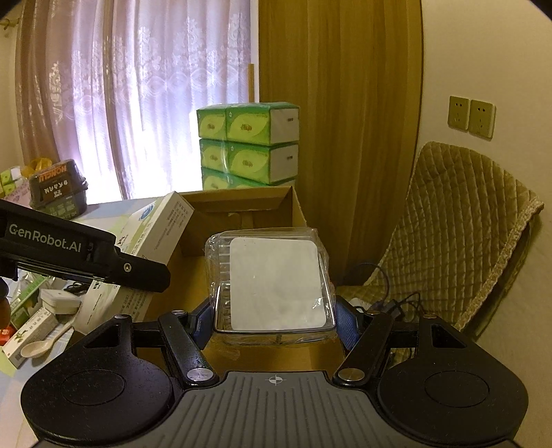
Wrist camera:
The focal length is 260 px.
### Compared with panning right, does panning the camera left carry less or more chance of the cardboard box at column 152, row 232 blocking the middle of the view?
more

### If I push the dark green food tub at column 58, row 189 from its right side, will it move away from the centre or toward the centre of the photo?
away from the centre

